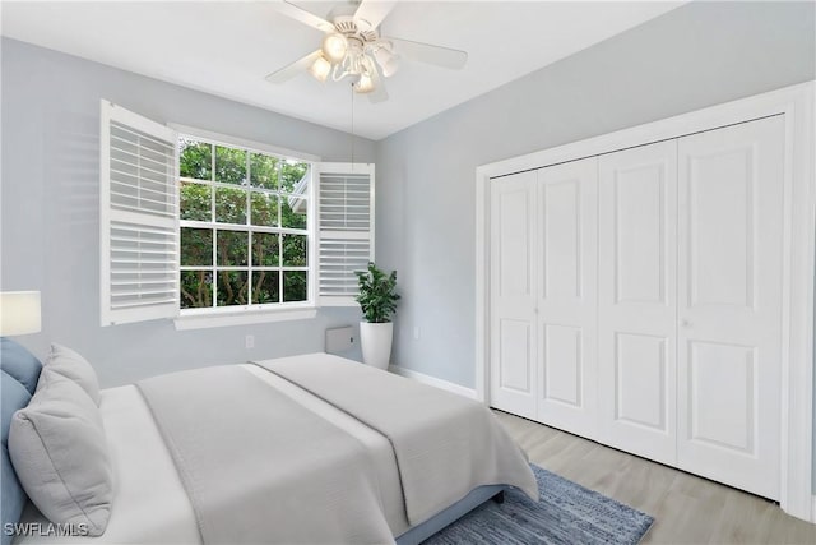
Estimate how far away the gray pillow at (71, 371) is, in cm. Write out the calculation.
Opposite edges: (38, 382), (100, 396)
True size ≈ 30.1 cm
Size in the image = √((100 - 38)² + (396 - 382)²) = 64 px
Focal length ≈ 380 px
Distance from the camera = focal length × true size / size in the image = 380 × 30.1 / 64 = 178.7 cm
